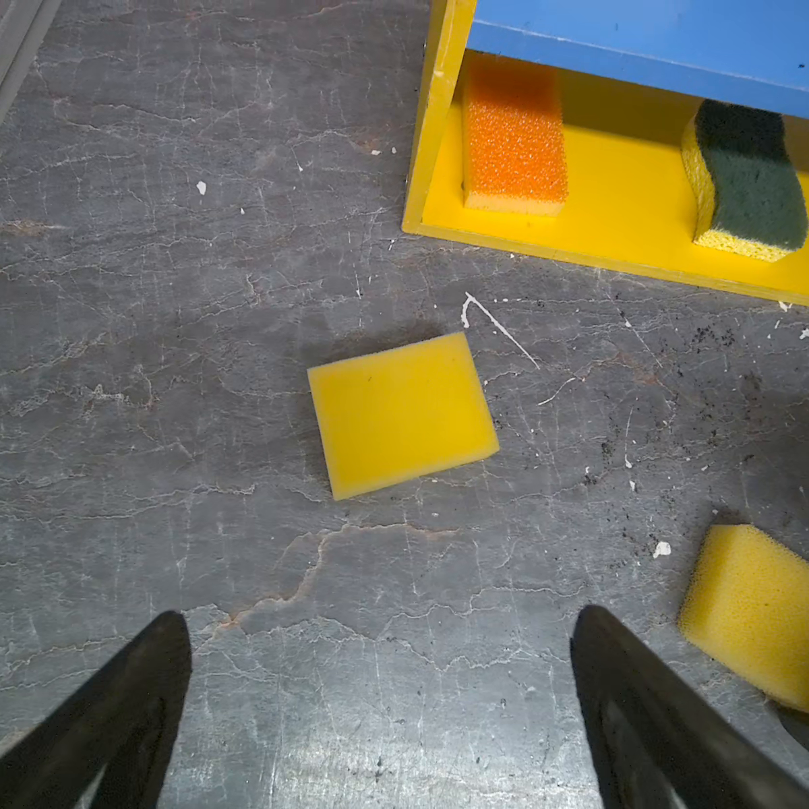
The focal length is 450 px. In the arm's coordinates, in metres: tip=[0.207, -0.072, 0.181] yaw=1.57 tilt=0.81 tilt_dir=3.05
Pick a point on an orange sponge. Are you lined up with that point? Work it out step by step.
Orange sponge: pixel (516, 172)
Going straight down, the gripper lands at: (351, 590)
Gap right in the picture ≈ 0.109 m
Gap up in the picture ≈ 0.247 m
Picture right, in the arm's axes = (cos(yaw), sin(yaw)) = (cos(1.57), sin(1.57)) = (0.001, 1.000)
Picture up, in the arm's axes = (-sin(yaw), cos(yaw)) = (-1.000, 0.001)
Move = gap right × picture right + gap up × picture up = 0.109 × (0.001, 1.000) + 0.247 × (-1.000, 0.001) = (-0.247, 0.109) m
Goal = tip + move = (0.207, -0.072) + (-0.247, 0.109) = (-0.040, 0.037) m
Length of the move = √((-0.247)² + 0.109²) = 0.270 m
Lined up (within 0.02 m)? 0.270 ≥ 0.02, so no
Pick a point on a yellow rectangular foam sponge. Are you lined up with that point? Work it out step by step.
Yellow rectangular foam sponge: pixel (791, 630)
Going straight down, the gripper lands at: (351, 590)
Gap right in the picture ≈ 0.245 m
Gap up in the picture ≈ -0.023 m
Picture right, in the arm's axes = (cos(yaw), sin(yaw)) = (cos(1.57), sin(1.57)) = (0.001, 1.000)
Picture up, in the arm's axes = (-sin(yaw), cos(yaw)) = (-1.000, 0.001)
Move = gap right × picture right + gap up × picture up = 0.245 × (0.001, 1.000) + (-0.023) × (-1.000, 0.001) = (0.023, 0.245) m
Goal = tip + move = (0.207, -0.072) + (0.023, 0.245) = (0.230, 0.173) m
Length of the move = √(0.023² + 0.245²) = 0.246 m
Lined up (within 0.02 m)? 0.246 ≥ 0.02, so no
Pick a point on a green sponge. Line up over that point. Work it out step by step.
Green sponge: pixel (741, 172)
Going straight down, the gripper lands at: (351, 590)
Gap right in the picture ≈ 0.275 m
Gap up in the picture ≈ 0.255 m
Picture right, in the arm's axes = (cos(yaw), sin(yaw)) = (cos(1.57), sin(1.57)) = (0.001, 1.000)
Picture up, in the arm's axes = (-sin(yaw), cos(yaw)) = (-1.000, 0.001)
Move = gap right × picture right + gap up × picture up = 0.275 × (0.001, 1.000) + 0.255 × (-1.000, 0.001) = (-0.255, 0.275) m
Goal = tip + move = (0.207, -0.072) + (-0.255, 0.275) = (-0.048, 0.203) m
Length of the move = √((-0.255)² + 0.275²) = 0.375 m
Already lined up (within 0.02 m)? 0.375 ≥ 0.02, so no
